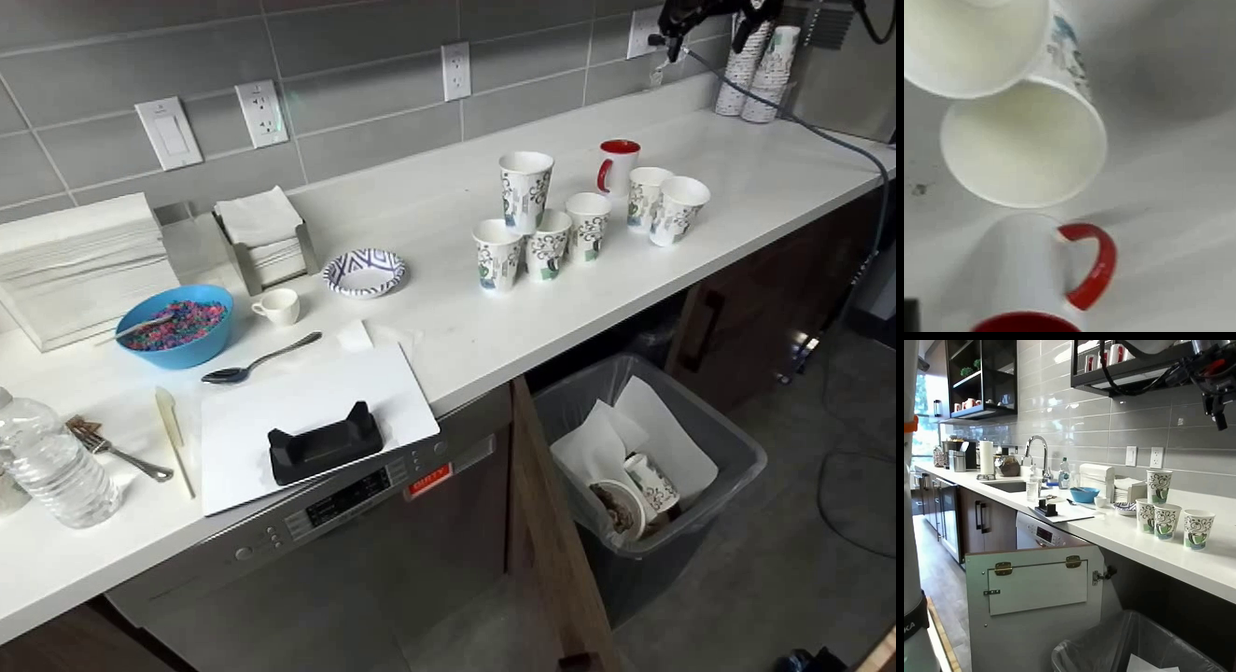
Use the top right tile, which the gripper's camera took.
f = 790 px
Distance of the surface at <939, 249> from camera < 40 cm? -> no
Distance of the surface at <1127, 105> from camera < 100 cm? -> yes
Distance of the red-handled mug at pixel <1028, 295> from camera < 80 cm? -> yes
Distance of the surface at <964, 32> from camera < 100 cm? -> yes
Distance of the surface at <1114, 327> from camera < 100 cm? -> yes
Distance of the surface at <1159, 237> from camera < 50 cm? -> no
